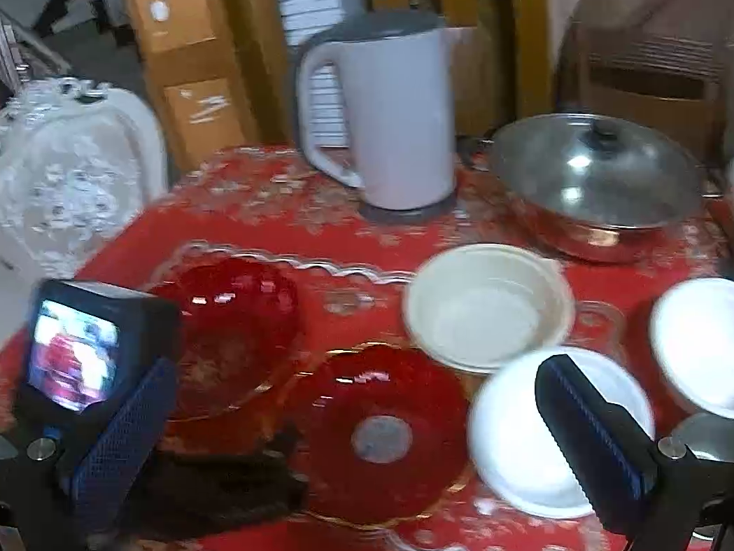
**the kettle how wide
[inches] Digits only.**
7.3

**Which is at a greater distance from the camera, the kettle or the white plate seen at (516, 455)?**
kettle

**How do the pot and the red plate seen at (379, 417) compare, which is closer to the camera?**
red plate

